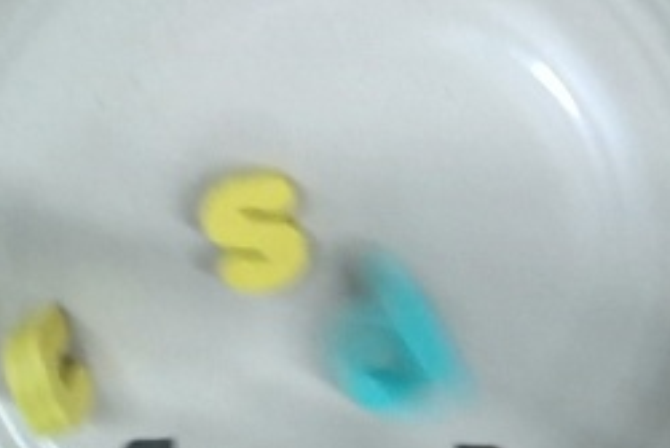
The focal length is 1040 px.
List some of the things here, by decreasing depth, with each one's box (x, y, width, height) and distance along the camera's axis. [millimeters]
- yellow letter: [198, 172, 113, 123]; 217 mm
- yellow letter: [3, 306, 91, 129]; 212 mm

